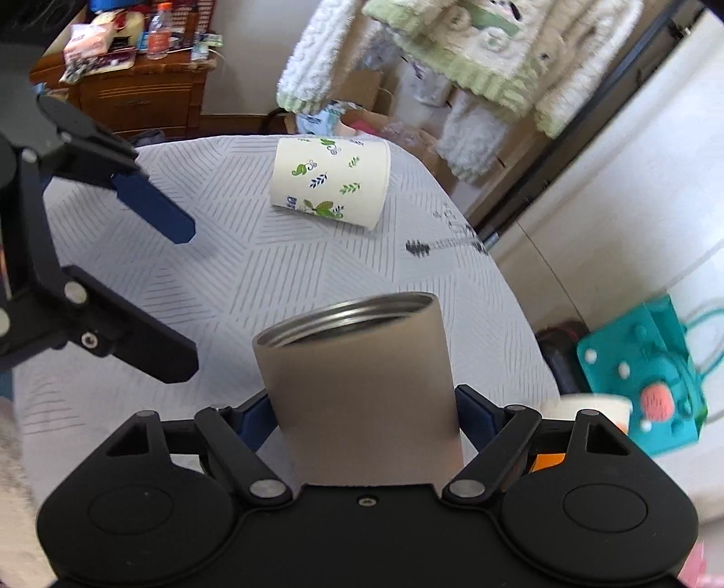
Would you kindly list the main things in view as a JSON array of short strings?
["black gripper", "tan metal tumbler", "white cup with leaf print", "table with patterned cover", "teal bag with dots", "hanging knitted clothes", "wooden cabinet", "bottle"]
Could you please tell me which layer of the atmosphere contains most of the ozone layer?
The stratosphere
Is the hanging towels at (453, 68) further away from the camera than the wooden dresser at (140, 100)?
Nope
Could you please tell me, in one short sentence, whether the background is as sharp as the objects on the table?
No, the background looks somewhat softer and blurrier than the objects on the table.
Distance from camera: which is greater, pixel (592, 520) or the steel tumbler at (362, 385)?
The steel tumbler at (362, 385)
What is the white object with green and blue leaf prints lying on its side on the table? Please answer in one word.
Cup
